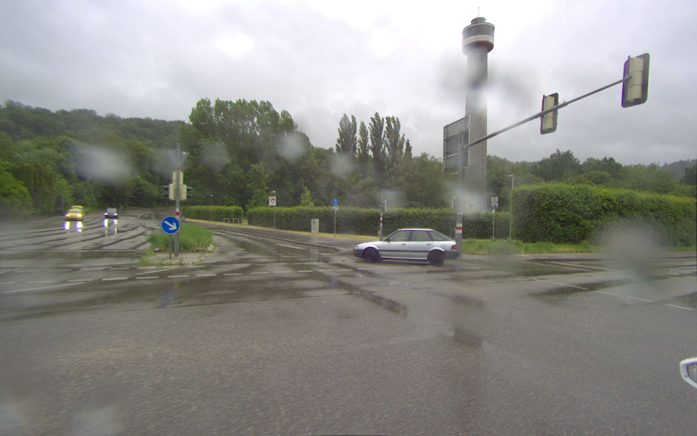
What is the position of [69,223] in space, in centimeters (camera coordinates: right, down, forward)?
(-4097, 42, 5192)

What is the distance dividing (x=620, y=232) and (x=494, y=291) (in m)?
23.4

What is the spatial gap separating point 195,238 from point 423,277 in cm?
1082

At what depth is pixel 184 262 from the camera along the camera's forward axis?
1239 centimetres

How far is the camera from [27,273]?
905cm

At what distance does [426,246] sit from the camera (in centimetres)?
1356

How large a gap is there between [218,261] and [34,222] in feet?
128

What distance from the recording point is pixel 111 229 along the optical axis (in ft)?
38.0

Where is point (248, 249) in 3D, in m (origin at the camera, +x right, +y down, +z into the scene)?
(-3.78, 1.03, 13.21)

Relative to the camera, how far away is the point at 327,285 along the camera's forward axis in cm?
2847

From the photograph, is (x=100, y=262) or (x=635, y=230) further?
(x=635, y=230)

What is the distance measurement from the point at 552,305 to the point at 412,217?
13176mm

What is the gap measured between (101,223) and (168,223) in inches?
75.3

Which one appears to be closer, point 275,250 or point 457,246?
point 457,246

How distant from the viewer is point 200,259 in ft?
41.9

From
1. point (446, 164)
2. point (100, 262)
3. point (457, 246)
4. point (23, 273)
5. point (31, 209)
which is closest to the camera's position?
point (23, 273)

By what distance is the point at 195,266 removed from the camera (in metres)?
12.6

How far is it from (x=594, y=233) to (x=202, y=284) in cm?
2499

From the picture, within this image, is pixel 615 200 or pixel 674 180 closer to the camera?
pixel 615 200

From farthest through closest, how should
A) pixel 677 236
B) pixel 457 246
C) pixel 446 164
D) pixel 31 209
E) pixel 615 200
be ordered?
pixel 31 209 → pixel 677 236 → pixel 615 200 → pixel 446 164 → pixel 457 246

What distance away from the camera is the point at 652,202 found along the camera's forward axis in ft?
85.1

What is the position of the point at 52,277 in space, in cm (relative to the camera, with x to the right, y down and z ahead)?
(-714, 130, 855)

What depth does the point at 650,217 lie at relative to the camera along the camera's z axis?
25.9 metres
